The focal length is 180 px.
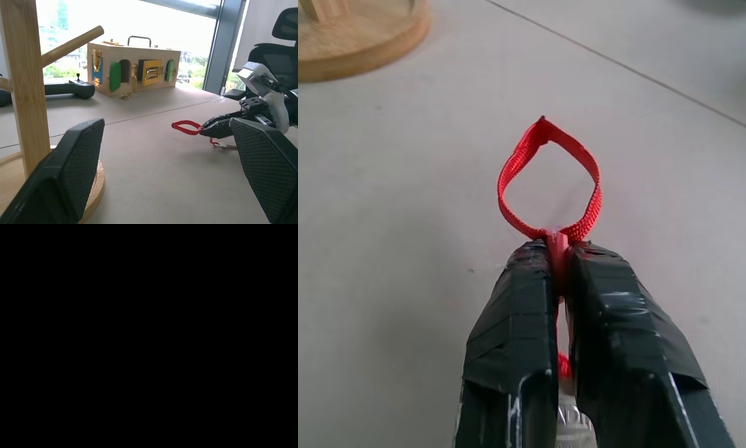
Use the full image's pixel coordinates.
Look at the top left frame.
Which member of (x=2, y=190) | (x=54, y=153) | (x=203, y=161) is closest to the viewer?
(x=54, y=153)

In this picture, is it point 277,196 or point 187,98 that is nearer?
point 277,196

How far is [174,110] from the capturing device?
0.45 metres

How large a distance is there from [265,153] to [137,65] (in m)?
0.48

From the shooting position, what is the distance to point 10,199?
154mm

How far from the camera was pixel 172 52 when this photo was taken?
613 millimetres

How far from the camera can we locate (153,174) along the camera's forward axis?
0.22m

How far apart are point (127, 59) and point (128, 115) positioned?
186mm

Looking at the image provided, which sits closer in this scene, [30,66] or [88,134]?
[88,134]

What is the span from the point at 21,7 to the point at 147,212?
0.617 feet

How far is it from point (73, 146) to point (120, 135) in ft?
0.78

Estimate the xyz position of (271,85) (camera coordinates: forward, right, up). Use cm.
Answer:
(24.5, 16.5, 3.6)

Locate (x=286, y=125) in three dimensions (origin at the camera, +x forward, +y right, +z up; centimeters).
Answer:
(26.0, 19.7, -1.9)

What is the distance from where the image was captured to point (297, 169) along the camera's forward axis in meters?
0.06

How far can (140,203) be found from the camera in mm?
180

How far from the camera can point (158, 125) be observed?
357 millimetres

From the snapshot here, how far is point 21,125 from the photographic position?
0.468 ft

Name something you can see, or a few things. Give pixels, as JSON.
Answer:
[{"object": "keychain", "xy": [187, 126]}]
